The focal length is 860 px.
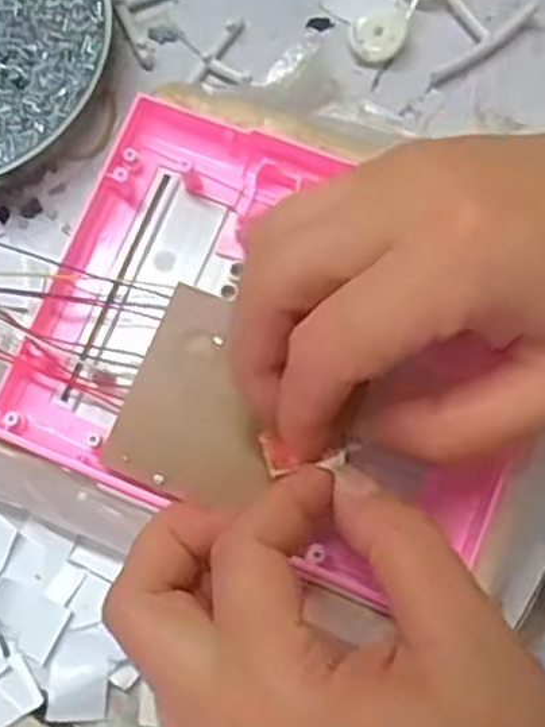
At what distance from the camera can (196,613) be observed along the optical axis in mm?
227

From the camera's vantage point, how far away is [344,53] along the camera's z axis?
0.360m

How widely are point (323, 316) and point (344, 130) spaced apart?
0.146m

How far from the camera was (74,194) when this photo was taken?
1.122 feet

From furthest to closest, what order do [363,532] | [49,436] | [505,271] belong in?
[49,436]
[363,532]
[505,271]

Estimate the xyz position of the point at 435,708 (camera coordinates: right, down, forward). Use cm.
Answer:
(3.6, 7.7, 19.7)

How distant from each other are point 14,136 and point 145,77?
6.0 centimetres

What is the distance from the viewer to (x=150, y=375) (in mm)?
291

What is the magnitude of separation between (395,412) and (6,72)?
220 mm

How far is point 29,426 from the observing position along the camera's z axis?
0.288m

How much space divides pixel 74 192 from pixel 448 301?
19.2 centimetres

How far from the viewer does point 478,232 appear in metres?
0.199

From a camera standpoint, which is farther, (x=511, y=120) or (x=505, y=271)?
(x=511, y=120)

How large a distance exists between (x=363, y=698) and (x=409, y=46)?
0.265 meters

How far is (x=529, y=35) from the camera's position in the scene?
0.361 meters

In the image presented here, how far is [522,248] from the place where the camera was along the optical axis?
201 mm

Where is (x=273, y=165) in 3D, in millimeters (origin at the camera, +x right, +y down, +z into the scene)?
(0, -70, 307)

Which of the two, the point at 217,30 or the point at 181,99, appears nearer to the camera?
the point at 181,99

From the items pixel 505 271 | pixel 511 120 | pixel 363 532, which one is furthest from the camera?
pixel 511 120

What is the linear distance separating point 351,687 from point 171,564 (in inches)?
2.32

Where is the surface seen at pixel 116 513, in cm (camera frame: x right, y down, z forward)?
(-5.2, 5.0, 28.5)

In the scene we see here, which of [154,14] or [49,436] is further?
[154,14]

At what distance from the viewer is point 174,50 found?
1.171ft
